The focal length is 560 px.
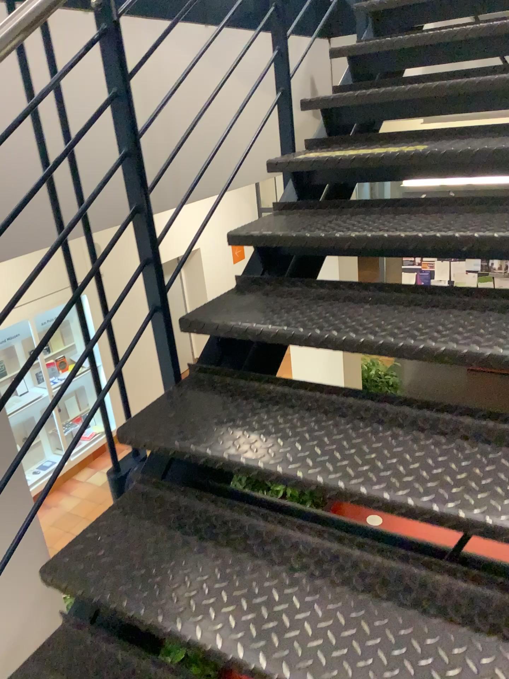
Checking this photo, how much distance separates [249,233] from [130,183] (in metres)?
0.38

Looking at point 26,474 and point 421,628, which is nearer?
point 421,628

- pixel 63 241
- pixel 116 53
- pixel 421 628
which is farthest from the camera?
pixel 116 53

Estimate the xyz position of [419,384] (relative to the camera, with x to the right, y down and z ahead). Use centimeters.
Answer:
(38, 12, 130)

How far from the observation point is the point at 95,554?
1.21 meters

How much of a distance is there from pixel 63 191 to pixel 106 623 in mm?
1676

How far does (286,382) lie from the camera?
1.48 m

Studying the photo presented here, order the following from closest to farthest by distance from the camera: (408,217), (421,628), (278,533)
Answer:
(421,628)
(278,533)
(408,217)

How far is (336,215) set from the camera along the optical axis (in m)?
1.68

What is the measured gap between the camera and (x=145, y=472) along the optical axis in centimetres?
146

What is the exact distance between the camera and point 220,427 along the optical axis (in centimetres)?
130

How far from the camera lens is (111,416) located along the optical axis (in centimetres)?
151

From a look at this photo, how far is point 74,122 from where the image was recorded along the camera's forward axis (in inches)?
92.8

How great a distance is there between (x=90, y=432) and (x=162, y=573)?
0.66 metres

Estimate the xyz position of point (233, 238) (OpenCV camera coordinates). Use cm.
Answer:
(-6, -28, 166)

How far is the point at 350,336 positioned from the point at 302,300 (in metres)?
0.28

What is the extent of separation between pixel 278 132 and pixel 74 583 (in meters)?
1.67

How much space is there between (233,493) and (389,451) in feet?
1.43

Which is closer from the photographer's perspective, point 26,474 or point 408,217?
point 408,217

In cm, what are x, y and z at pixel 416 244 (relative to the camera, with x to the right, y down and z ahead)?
(42, -23, 145)

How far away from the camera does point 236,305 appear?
1562 mm

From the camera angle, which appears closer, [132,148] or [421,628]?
[421,628]

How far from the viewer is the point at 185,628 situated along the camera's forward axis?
101 cm
